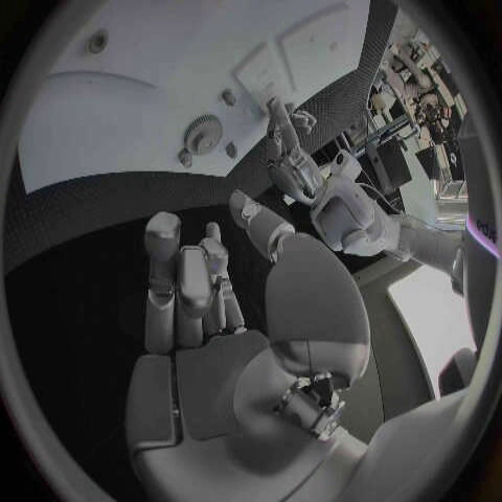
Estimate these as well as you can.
Planning a pinch grasp on the round toothed wheel located at (x=204, y=133): how wide is it in centimeters? Just the number. Answer: 5.6
Could you estimate how far the round toothed wheel located at (x=204, y=133) is from the camera in centimeters? Just the number. Answer: 16.7
